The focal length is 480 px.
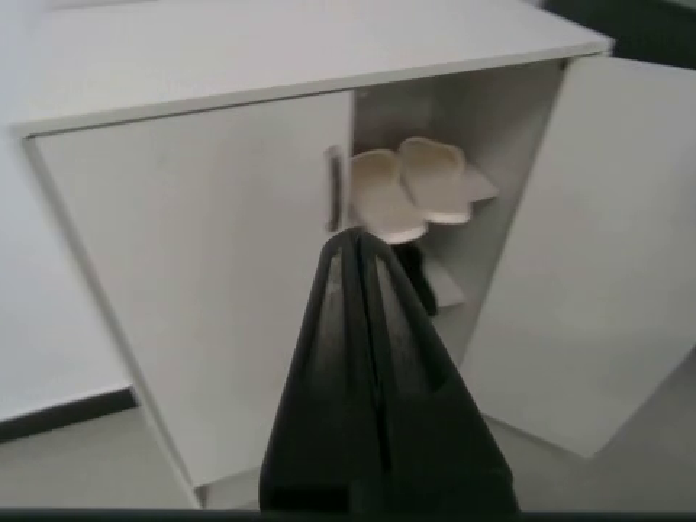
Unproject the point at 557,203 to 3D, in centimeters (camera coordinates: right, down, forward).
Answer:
(22.4, -6.2, 53.1)

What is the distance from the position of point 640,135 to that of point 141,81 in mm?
435

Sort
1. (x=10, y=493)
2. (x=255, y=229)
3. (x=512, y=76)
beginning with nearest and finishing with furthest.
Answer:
(x=255, y=229)
(x=512, y=76)
(x=10, y=493)

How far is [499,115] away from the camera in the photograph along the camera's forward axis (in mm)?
575

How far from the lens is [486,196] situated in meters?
0.60

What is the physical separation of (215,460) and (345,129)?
1.652 feet

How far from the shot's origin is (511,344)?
2.250 feet

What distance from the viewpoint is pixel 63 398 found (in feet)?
2.78

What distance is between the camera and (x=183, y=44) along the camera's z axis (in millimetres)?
376

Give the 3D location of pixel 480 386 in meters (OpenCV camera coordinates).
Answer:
(0.208, 0.198, 0.769)

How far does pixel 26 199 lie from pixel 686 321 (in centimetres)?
80.5

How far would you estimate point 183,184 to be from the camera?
0.36 m

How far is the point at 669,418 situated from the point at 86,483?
1.16 metres

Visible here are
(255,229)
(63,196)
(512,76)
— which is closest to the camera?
(63,196)

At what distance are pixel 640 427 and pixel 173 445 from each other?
0.92m

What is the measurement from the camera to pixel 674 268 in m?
0.52

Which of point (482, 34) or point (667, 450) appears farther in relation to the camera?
point (667, 450)

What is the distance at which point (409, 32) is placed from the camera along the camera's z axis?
41.7cm

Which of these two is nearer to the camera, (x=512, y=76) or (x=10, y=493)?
(x=512, y=76)

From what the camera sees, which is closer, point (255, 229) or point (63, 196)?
point (63, 196)

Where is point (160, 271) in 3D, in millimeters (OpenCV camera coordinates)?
(-163, 9, 403)

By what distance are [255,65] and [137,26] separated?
0.14 metres

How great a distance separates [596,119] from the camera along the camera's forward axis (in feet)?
1.52
